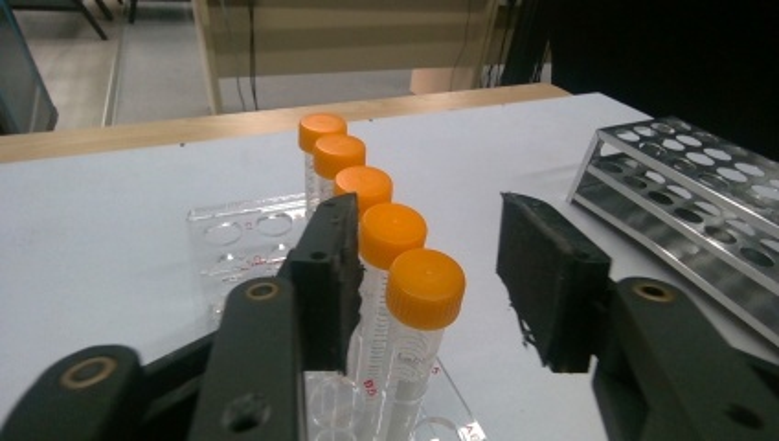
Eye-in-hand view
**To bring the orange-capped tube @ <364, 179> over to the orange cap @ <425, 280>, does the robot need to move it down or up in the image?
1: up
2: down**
2

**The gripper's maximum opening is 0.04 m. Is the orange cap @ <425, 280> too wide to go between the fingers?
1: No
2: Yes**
1

